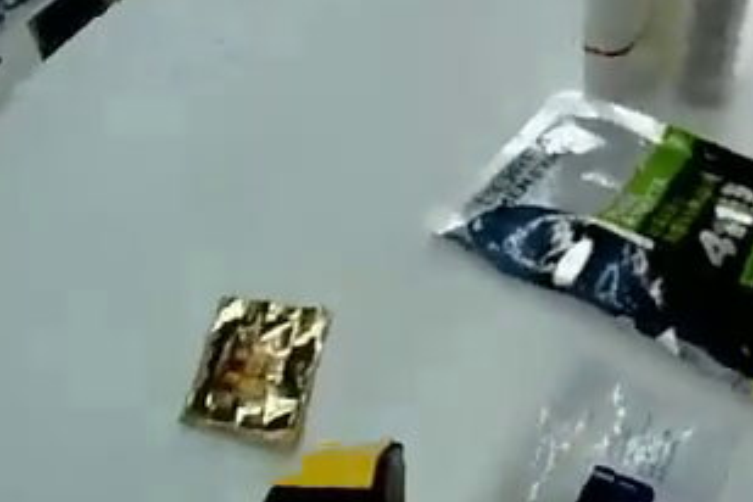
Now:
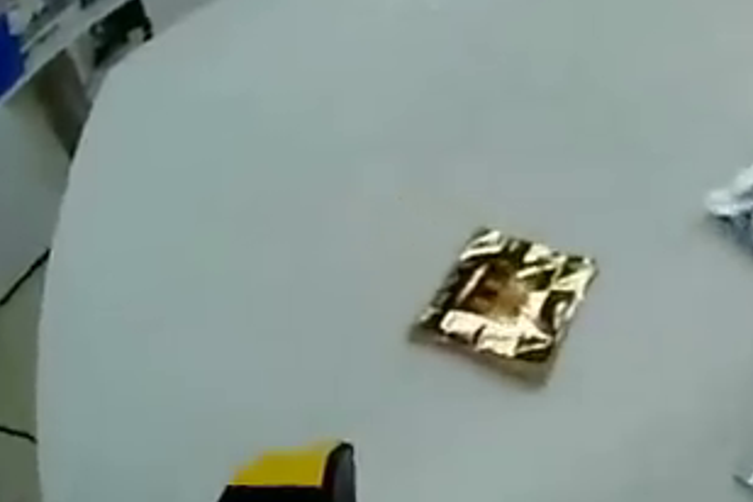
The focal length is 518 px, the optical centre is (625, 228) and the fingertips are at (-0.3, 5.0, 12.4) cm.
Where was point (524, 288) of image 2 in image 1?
[267, 352]
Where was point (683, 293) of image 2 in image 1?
[418, 327]
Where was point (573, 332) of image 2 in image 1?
[316, 390]
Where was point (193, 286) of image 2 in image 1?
[17, 408]
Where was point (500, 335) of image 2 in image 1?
[252, 406]
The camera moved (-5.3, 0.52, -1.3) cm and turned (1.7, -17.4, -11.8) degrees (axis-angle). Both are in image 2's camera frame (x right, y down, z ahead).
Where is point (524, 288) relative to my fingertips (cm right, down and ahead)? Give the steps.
In image 1: (267, 352)
Lens distortion: too large to triangulate
Depth by eye ≈ 21.5 cm
Right of the camera = (x - centre x) * depth / focal length = (524 - 625) * 21.5 / 518 = -4.2 cm
Down from the camera = (y - centre y) * depth / focal length = (288 - 228) * 21.5 / 518 = 2.5 cm
Offset = (right, down, depth) - fingertips = (-4.2, 2.5, 21.5) - (-0.3, 5.0, 12.4) = (-3.9, -2.5, 9.1) cm
Is that point where the fingertips would close? no
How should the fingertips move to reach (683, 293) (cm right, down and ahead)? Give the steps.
In image 1: (418, 327)
Lens distortion: too large to triangulate
Depth by eye ≈ 21.3 cm
Right of the camera = (x - centre x) * depth / focal length = (683 - 625) * 21.3 / 518 = 2.4 cm
Down from the camera = (y - centre y) * depth / focal length = (293 - 228) * 21.3 / 518 = 2.7 cm
Offset = (right, down, depth) - fingertips = (2.4, 2.7, 21.3) - (-0.3, 5.0, 12.4) = (2.7, -2.3, 8.9) cm
Is that point where the fingertips would close? no
